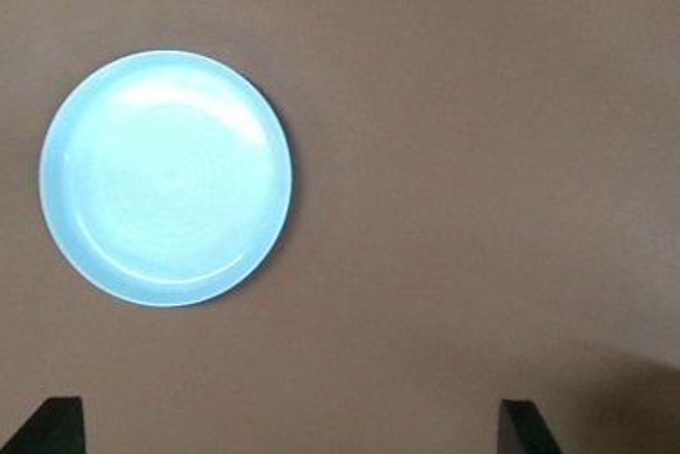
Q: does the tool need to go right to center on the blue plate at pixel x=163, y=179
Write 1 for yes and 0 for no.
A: 0
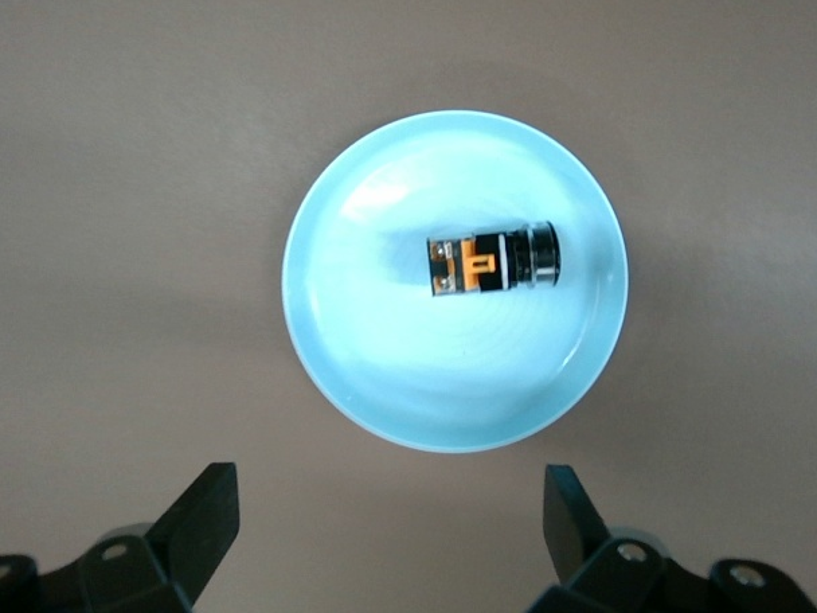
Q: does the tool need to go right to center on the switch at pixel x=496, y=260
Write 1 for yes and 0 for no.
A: 1
